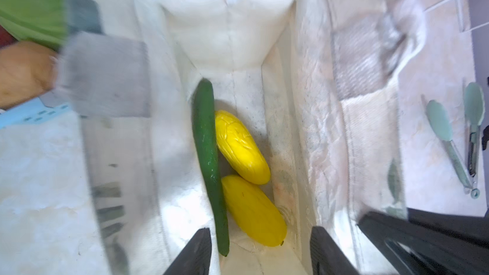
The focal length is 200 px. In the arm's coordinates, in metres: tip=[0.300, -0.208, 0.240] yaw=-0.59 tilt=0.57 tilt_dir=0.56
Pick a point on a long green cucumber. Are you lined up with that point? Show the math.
Long green cucumber: at (203, 100)
Where the gripper would land: (219, 170)
Offset right in the picture ≈ -0.025 m
Offset up in the picture ≈ 0.097 m
Picture right, in the arm's axes = (cos(yaw), sin(yaw)) = (cos(-0.59), sin(-0.59)) = (0.831, -0.556)
Picture up, in the arm's axes = (-sin(yaw), cos(yaw)) = (0.556, 0.831)
Move = offset right × picture right + offset up × picture up = -0.025 × (0.831, -0.556) + 0.097 × (0.556, 0.831) = (0.033, 0.095) m
Target = tip + move = (0.300, -0.208) + (0.033, 0.095) = (0.333, -0.113) m
Length of the move = √(0.033² + 0.095²) = 0.101 m
Lined up (within 0.02 m)? 0.101 ≥ 0.02, so no
